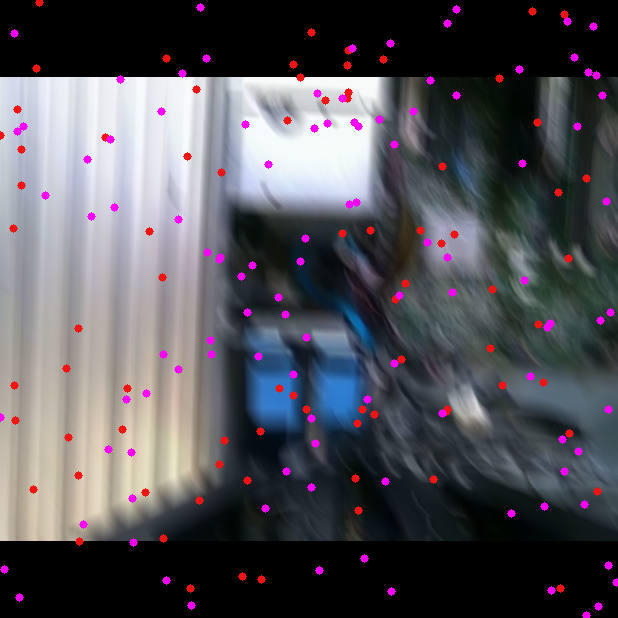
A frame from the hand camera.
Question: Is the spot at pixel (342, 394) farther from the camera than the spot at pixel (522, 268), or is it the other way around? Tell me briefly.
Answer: I'd go with the spot at pixel (522, 268).

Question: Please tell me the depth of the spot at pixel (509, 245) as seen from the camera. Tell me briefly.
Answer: Roughly 32.0 centimeters.

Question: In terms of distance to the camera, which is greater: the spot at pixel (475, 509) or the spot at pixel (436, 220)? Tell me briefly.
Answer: The spot at pixel (436, 220) is further.

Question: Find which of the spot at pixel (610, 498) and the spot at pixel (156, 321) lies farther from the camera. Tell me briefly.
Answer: I think the spot at pixel (156, 321).

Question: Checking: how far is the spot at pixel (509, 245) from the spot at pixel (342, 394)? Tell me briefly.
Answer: That's roughly 21.6 centimeters.

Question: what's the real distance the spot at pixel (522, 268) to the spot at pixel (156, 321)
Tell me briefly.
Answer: Close to 30.5 centimeters.

